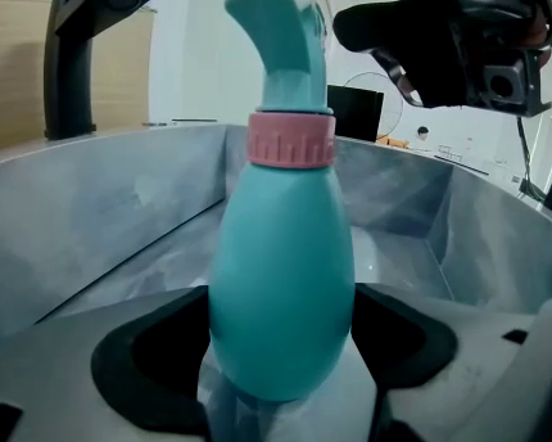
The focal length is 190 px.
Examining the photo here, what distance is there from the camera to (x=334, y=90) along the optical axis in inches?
40.36

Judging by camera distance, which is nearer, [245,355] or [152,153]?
[245,355]

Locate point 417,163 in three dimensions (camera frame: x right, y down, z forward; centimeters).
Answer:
(19.3, -7.2, 21.9)

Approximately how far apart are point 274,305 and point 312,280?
0.56 inches

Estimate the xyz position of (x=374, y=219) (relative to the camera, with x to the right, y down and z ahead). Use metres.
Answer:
(0.151, 0.000, 0.280)

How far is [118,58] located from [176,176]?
0.217 m

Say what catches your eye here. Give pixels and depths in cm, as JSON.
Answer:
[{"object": "spray bottle", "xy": [281, 276], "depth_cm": 5.8}, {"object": "ribbed pink collar", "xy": [289, 141], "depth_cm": 5.0}]

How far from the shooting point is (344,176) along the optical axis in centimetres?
26.5

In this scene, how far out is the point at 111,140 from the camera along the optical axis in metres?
0.134

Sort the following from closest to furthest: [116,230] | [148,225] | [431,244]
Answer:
[116,230]
[148,225]
[431,244]

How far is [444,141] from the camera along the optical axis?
2.405 m

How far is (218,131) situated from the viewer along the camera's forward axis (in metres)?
0.267

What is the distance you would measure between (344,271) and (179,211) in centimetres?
23.9

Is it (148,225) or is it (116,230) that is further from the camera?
(148,225)

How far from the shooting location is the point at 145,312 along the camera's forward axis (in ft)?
0.170

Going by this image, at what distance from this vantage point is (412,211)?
9.90 inches

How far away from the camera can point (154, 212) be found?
8.22 inches

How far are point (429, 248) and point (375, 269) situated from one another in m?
0.114
